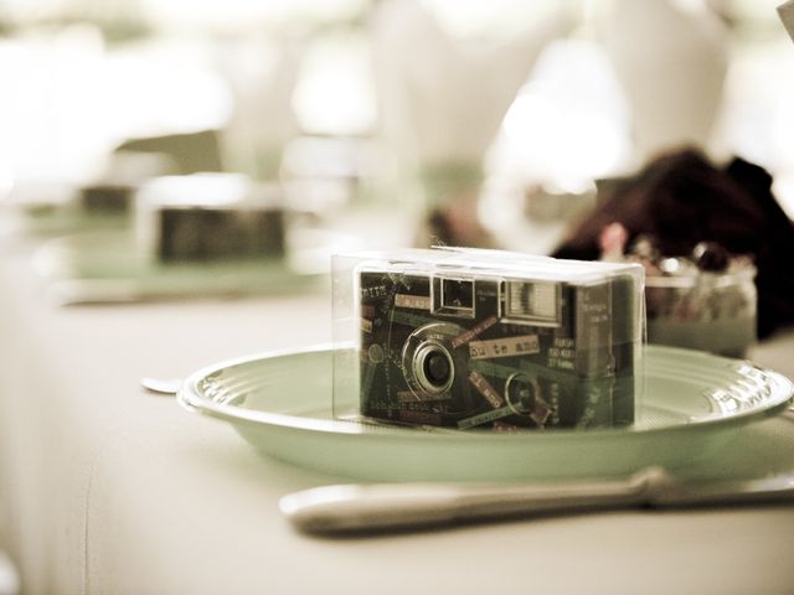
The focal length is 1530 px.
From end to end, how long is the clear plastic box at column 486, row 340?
Approximately 12.1 cm.

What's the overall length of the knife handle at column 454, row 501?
close to 13.5 cm

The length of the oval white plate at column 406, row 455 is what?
My estimate is 23.1 cm.

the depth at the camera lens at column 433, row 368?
The camera lens at column 433, row 368 sits about 62.5 cm away.

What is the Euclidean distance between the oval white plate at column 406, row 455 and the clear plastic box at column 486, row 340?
I get 6.7 cm.

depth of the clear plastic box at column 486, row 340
Somewhere near 60.3 cm.

